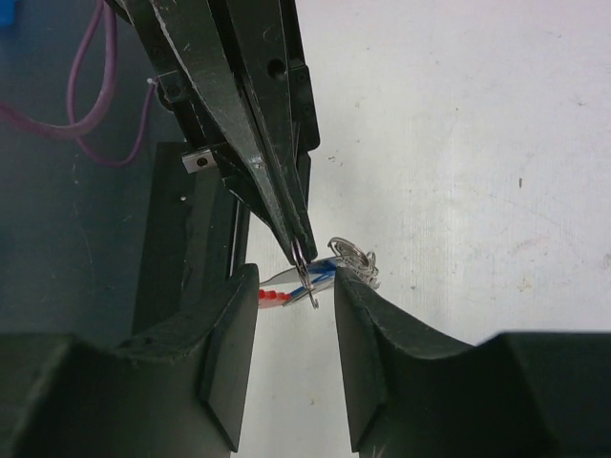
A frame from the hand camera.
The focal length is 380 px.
* **depth at the surface at column 405, row 324 (millimeters):** 87
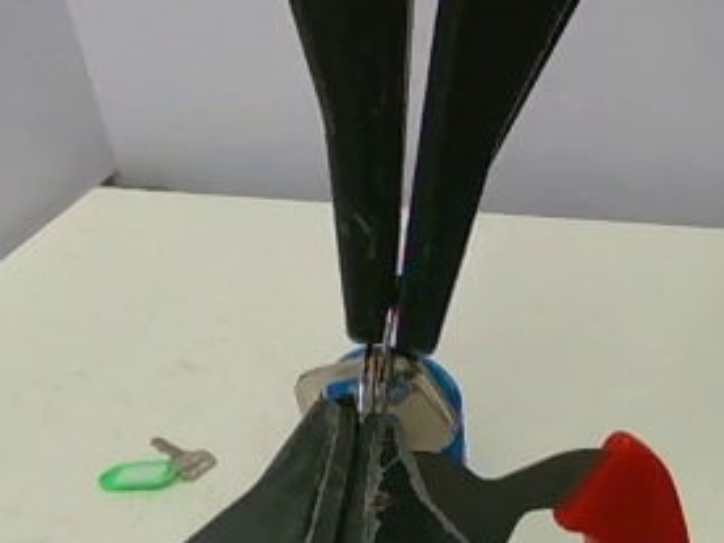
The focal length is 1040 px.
* **depth at the surface at column 142, row 457 (millimeters):** 626
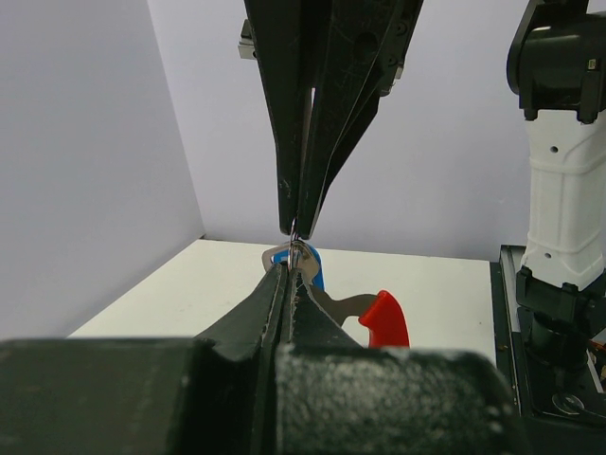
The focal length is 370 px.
* **depth at the surface at column 301, row 212 (millimeters):** 154
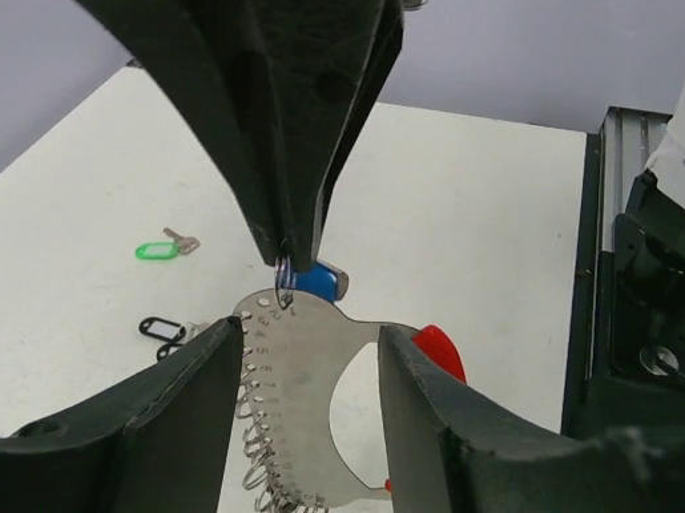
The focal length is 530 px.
* **depth at the surface at column 568, row 225 (millimeters):** 566
